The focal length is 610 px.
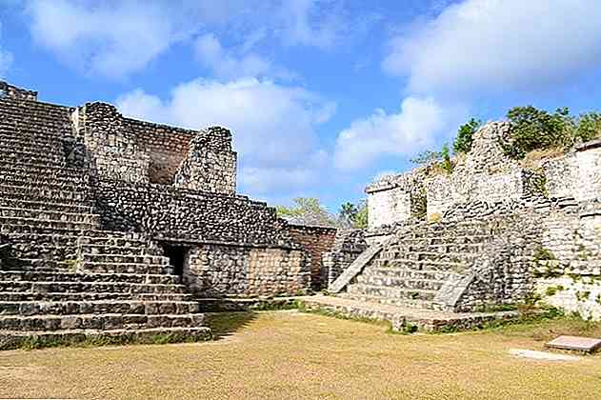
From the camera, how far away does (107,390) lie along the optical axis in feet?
17.1

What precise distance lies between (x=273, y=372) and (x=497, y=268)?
21.5ft

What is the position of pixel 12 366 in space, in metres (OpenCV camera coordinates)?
(-2.92, 1.69, 6.16)

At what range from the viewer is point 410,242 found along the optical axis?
47.6 feet

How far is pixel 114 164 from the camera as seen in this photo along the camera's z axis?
18.6m

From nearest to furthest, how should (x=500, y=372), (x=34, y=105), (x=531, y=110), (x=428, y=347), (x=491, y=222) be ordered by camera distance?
1. (x=500, y=372)
2. (x=428, y=347)
3. (x=491, y=222)
4. (x=34, y=105)
5. (x=531, y=110)

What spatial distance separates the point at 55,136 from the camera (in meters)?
16.3

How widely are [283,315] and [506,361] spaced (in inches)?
220

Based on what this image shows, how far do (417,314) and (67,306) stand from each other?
218 inches

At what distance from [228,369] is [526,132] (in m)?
20.7

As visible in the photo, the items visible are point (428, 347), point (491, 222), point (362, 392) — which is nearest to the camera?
point (362, 392)

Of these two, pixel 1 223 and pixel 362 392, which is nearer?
pixel 362 392

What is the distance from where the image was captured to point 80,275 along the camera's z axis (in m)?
8.73

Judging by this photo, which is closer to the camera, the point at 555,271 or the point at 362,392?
the point at 362,392

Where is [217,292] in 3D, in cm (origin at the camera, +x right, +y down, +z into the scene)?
(-188, 210, 1373)

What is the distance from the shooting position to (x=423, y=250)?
45.1 feet

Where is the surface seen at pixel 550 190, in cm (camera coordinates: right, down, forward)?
(751, -30, 1819)

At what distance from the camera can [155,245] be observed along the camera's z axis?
10.4m

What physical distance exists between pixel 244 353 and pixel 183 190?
8407 millimetres

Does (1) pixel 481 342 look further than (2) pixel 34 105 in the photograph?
No

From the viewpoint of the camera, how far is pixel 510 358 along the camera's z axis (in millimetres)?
7508

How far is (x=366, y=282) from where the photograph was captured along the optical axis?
1338cm

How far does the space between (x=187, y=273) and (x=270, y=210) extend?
3426 mm
